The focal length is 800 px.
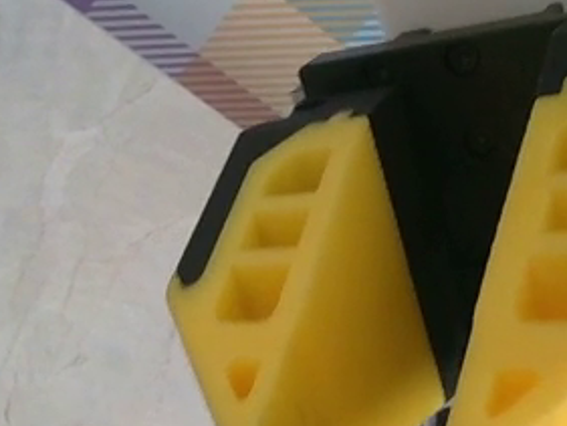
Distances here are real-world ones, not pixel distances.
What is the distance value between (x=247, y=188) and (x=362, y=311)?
2.6cm

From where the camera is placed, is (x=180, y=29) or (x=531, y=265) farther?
(x=180, y=29)

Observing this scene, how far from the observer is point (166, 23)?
2.215ft

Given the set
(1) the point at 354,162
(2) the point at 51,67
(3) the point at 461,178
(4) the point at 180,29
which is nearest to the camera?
(1) the point at 354,162

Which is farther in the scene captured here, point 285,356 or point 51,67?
point 51,67

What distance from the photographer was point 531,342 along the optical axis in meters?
0.082

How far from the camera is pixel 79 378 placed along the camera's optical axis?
1.395 feet

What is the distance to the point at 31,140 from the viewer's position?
504 millimetres

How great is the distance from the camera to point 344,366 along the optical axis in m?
0.111

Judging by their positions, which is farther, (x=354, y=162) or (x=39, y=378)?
(x=39, y=378)

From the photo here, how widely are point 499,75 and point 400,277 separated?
0.126 ft

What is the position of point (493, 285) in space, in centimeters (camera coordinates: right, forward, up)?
(2.4, 8.9, -0.8)

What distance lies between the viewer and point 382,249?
0.412 ft

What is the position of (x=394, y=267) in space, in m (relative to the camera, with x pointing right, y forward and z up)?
(0.018, 0.130, -0.009)

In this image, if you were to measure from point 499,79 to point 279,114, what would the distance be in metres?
0.579

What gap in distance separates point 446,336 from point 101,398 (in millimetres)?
313

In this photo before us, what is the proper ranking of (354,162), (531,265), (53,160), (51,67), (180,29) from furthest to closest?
(180,29)
(51,67)
(53,160)
(354,162)
(531,265)

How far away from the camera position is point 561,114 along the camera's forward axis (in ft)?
0.341

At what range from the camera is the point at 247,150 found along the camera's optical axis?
133 mm

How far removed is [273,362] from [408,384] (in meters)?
0.041

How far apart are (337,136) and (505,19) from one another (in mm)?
39

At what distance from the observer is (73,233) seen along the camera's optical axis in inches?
18.89

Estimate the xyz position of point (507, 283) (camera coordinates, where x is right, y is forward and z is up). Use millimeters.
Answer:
(26, 88, -8)
